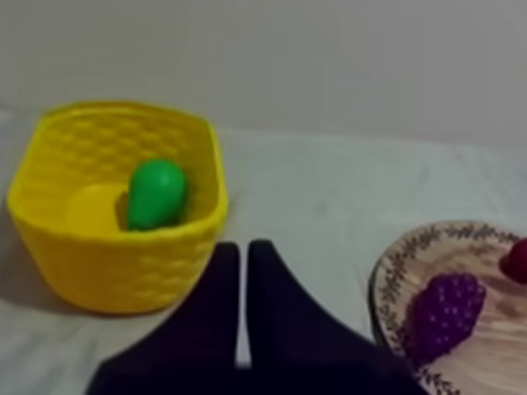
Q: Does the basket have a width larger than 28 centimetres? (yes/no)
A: No
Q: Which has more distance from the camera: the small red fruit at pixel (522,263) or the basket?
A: small red fruit
